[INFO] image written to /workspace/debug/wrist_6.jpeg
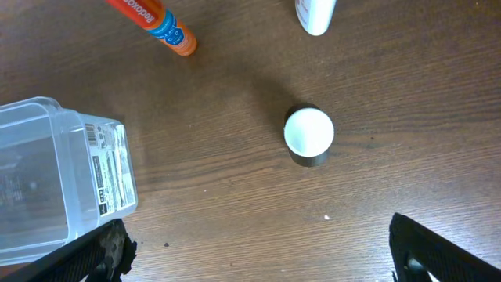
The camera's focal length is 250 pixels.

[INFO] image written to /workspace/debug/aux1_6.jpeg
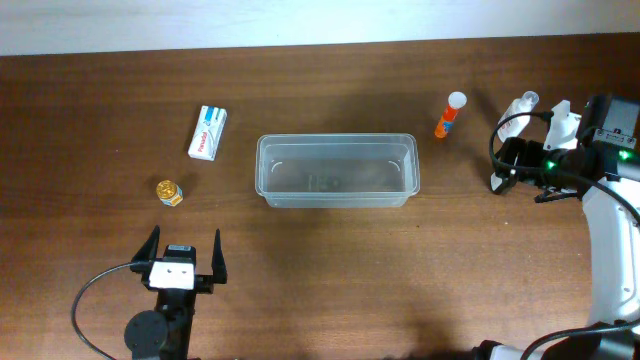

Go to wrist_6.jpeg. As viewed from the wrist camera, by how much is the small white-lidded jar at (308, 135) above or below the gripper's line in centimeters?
1.1 cm up
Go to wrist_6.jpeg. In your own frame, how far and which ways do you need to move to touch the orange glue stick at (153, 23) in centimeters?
8.0 cm to the left, 7.3 cm up, 16.0 cm forward
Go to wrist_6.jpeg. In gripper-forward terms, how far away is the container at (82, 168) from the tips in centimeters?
roughly 11.6 cm
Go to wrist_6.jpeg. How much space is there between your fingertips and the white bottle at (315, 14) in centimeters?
roughly 19.7 cm
